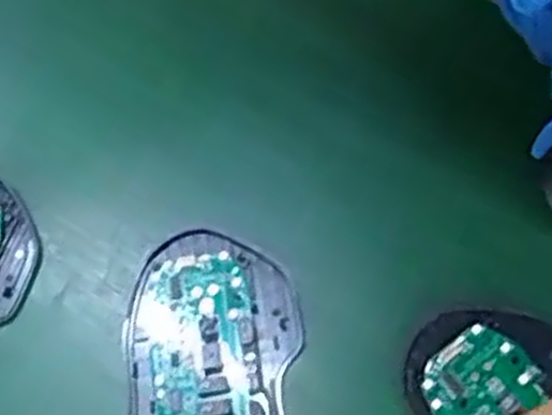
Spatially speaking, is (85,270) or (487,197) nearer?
(85,270)

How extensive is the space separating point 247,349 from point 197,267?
4.3cm

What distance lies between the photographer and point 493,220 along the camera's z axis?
429 mm

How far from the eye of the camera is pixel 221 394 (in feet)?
1.098

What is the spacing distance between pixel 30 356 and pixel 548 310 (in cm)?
23.9

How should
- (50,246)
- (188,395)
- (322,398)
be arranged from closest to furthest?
(188,395) → (50,246) → (322,398)

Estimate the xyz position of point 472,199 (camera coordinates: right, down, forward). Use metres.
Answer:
(0.106, -0.004, 0.440)

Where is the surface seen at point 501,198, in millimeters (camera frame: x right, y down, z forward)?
(119, -5, 431)

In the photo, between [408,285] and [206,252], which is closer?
[206,252]

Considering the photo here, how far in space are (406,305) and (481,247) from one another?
50 mm

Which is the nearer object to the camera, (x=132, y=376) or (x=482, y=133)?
(x=132, y=376)

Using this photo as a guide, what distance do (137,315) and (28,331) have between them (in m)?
0.050

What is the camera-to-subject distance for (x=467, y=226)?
43.7 centimetres

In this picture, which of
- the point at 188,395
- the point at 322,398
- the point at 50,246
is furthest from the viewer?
the point at 322,398

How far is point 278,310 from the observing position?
352 millimetres

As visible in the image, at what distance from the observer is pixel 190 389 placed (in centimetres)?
33.8

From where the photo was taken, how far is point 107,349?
1.165 ft

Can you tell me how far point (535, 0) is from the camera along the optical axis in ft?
0.813

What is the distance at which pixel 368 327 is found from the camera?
0.439 meters

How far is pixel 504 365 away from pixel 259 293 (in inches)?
4.17

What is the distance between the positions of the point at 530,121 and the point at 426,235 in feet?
0.270

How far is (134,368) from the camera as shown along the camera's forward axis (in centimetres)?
35.0

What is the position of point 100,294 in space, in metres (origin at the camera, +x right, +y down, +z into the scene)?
(-0.079, 0.039, 0.365)
